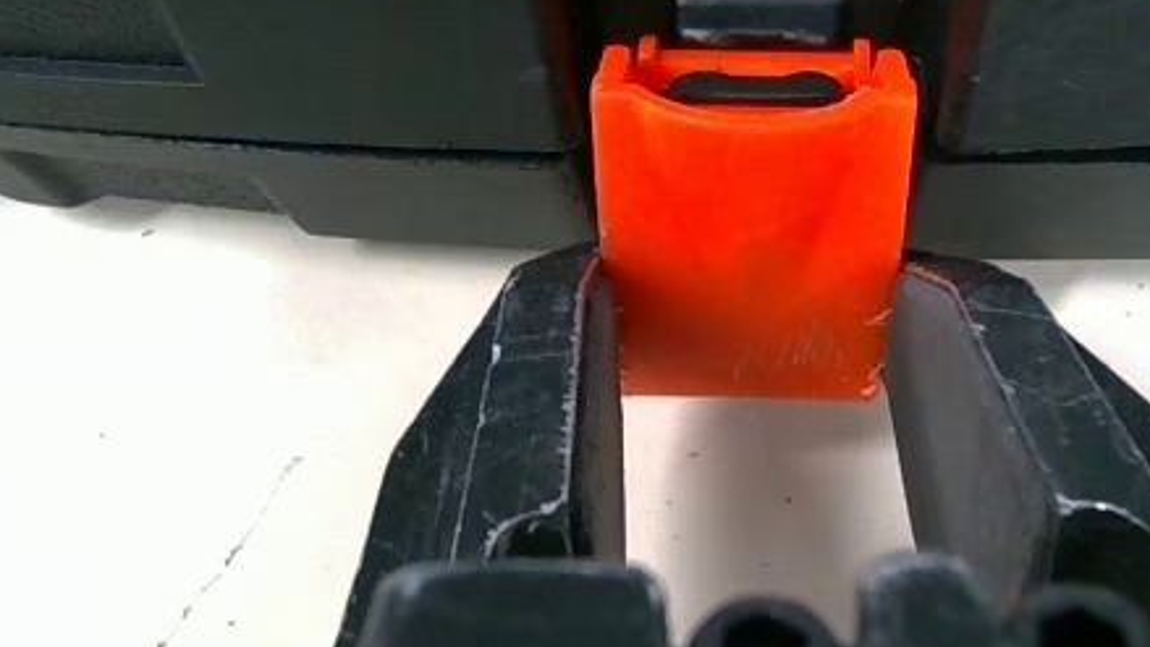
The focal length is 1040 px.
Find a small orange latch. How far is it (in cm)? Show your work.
Location: (753, 168)
Endpoints: (600, 214), (904, 222)
Span in the image = √((904 − 600)² + (222 − 214)²) = 304 px
Physical span ≈ 2.9 cm
Distance from the camera = focal length × physical span / span in the image = 1040 × 2.9 / 304 = 9.9 cm
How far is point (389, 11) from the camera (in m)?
0.088
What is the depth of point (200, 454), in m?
0.119
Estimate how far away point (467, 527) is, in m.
0.063
